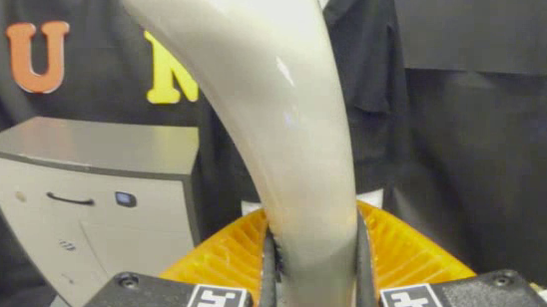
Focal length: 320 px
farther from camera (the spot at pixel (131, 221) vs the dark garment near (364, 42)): The spot at pixel (131, 221)
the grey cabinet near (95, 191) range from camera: 0.654m
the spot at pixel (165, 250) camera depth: 0.625m
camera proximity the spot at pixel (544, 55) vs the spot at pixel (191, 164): The spot at pixel (544, 55)
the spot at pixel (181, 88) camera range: 0.965m
